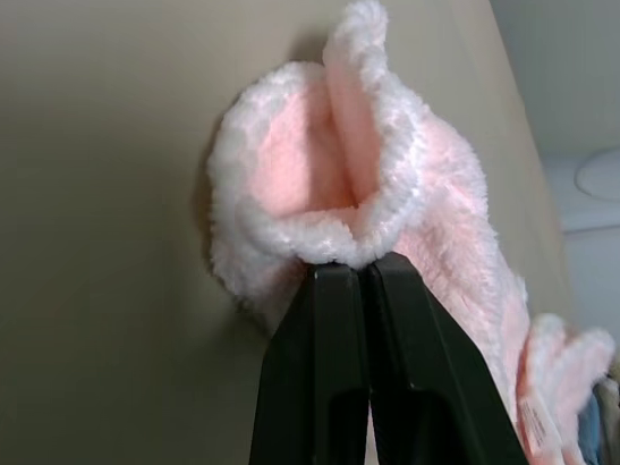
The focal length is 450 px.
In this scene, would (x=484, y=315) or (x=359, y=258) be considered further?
(x=484, y=315)

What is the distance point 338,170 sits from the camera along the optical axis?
0.342ft

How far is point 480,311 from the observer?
0.110 metres

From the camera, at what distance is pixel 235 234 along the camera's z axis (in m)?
0.082

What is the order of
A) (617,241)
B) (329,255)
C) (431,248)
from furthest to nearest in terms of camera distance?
(617,241) → (431,248) → (329,255)

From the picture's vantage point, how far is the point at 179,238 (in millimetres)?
82

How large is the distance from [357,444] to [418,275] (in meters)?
0.029

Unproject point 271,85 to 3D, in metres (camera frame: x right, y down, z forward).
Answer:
(-0.008, -0.032, 0.096)

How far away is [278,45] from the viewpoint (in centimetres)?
11.3

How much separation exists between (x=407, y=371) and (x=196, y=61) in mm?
70

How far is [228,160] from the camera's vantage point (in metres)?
0.084

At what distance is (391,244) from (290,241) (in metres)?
0.020

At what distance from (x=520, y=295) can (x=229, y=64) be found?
0.139 metres

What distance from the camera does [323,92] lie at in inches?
4.09

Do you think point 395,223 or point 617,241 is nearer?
point 395,223

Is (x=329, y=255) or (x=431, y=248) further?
(x=431, y=248)

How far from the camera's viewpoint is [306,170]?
0.327 ft

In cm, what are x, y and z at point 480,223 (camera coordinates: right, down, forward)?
(4.2, -0.2, 11.1)

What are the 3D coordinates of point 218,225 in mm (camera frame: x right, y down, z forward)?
(-17, -1, 85)

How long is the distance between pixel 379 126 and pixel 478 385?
52mm

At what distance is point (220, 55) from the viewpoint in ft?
0.310

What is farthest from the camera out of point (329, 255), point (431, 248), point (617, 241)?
point (617, 241)

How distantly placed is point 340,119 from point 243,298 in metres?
0.045
